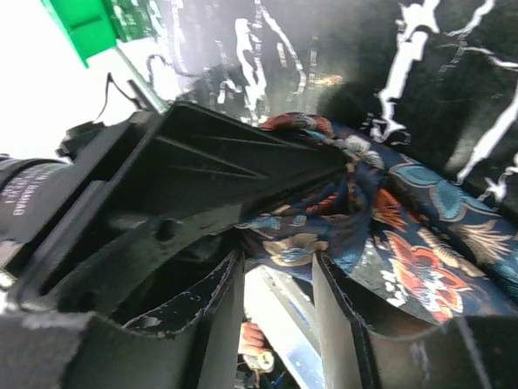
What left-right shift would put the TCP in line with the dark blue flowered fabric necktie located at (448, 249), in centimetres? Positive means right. 6.1
